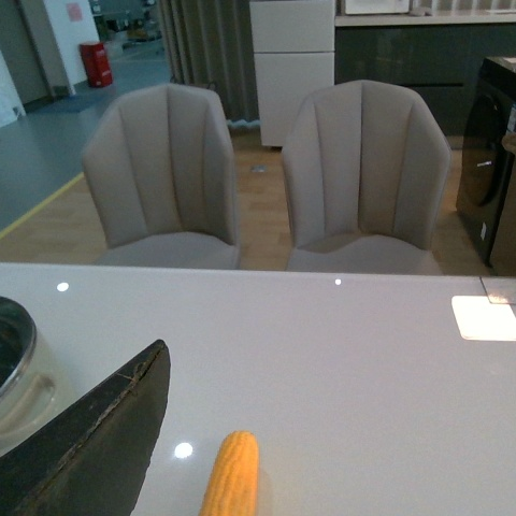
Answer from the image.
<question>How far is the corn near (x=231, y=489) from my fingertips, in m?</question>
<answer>0.331 m.</answer>
